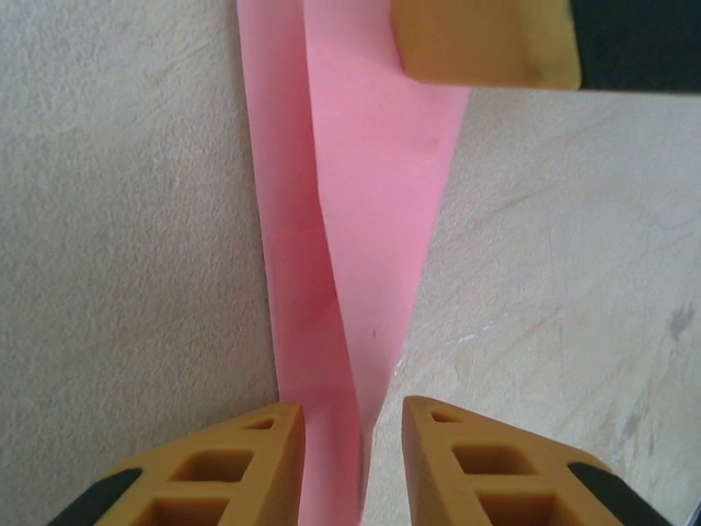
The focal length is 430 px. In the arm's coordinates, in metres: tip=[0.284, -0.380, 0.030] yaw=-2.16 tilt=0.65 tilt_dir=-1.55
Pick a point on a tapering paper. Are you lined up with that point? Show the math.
Tapering paper: pixel (351, 219)
Going straight down, the gripper lands at: (328, 400)
Error right in the picture ≈ 0.004 m
Error up in the picture ≈ 0.042 m
Picture right, in the arm's axes = (cos(yaw), sin(yaw)) = (cos(-2.16), sin(-2.16)) = (-0.556, -0.831)
Picture up, in the arm's axes = (-sin(yaw), cos(yaw)) = (0.831, -0.556)
Move = error right * picture right + error up * picture up = 0.004 * (-0.556, -0.831) + 0.042 * (0.831, -0.556) = (0.033, -0.027) m
New position = tip + move = (0.284, -0.380) + (0.033, -0.027) = (0.317, -0.407) m
Length of the move = sqrt(0.033^2 + (-0.027)^2) = 0.043 m
Lined up (within 0.02 m)? 0.043 >= 0.02, so no
